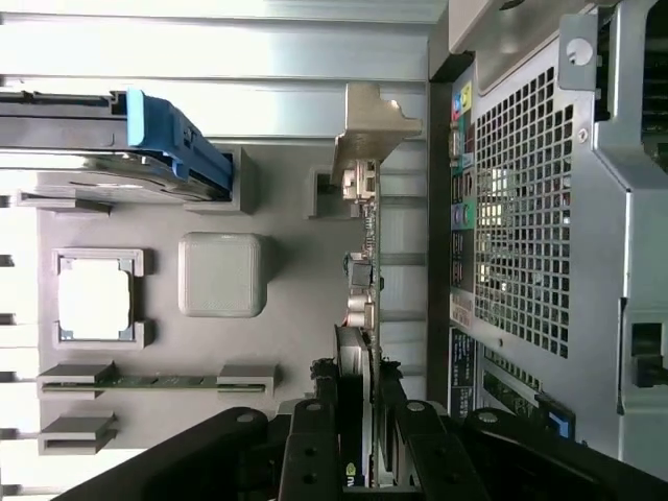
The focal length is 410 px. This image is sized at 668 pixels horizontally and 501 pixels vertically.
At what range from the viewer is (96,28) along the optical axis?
0.274 metres

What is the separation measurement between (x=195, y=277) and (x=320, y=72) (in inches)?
7.77

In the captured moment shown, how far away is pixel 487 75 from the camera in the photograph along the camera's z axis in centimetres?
21.6

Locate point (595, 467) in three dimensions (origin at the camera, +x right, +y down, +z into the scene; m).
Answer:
(0.052, 0.042, 0.080)

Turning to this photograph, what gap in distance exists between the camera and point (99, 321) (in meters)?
0.260

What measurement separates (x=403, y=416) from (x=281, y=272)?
18.7cm

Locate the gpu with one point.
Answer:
(362, 283)

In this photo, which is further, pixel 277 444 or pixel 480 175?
pixel 480 175

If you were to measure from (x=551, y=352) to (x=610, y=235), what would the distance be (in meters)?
0.055

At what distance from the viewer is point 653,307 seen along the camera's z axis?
0.123m

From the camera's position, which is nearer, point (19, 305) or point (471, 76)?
point (471, 76)

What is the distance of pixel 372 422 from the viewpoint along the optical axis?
13.5cm

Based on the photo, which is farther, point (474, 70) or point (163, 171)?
point (474, 70)

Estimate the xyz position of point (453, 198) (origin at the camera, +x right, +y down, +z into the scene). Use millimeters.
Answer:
(79, -37, 268)

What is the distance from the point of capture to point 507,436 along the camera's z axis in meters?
0.093

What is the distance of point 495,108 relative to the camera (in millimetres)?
210

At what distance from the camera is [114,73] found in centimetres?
27.6

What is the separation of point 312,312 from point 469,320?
102mm
